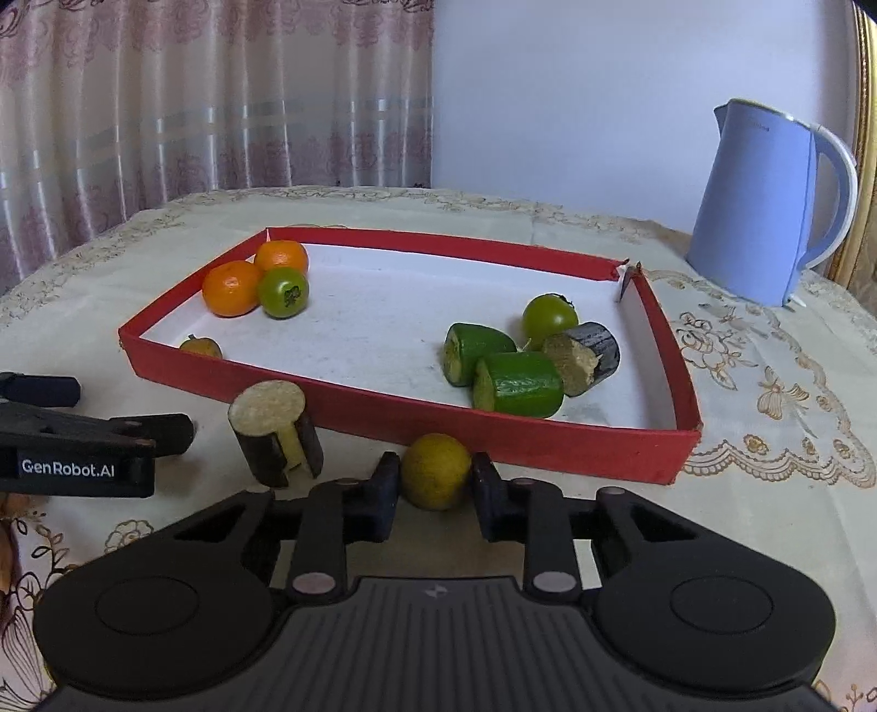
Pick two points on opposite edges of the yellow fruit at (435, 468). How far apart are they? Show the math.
Actual size ≈ 3.0 cm
Endpoints: (431, 511), (439, 434)
Size in the image = √((439 − 431)² + (511 − 434)²) = 77 px
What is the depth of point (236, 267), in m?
0.258
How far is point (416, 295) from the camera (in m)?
0.296
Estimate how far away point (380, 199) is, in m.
0.543
